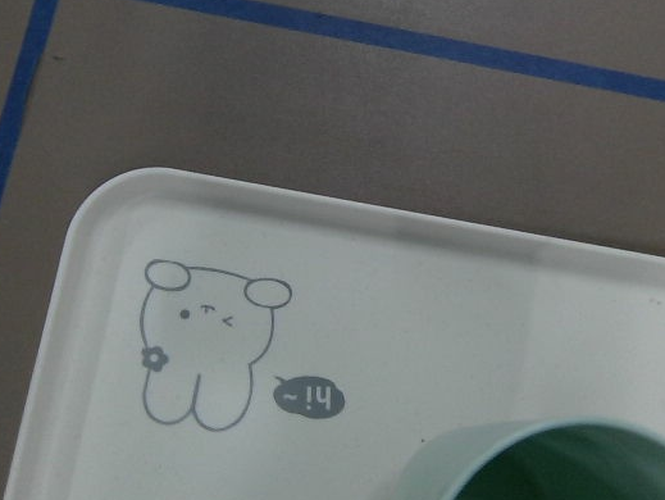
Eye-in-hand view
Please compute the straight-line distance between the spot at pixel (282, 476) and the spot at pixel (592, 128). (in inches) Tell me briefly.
Looks like 7.8 inches.

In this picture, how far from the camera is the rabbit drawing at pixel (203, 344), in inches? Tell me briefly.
Roughly 9.5 inches from the viewpoint.

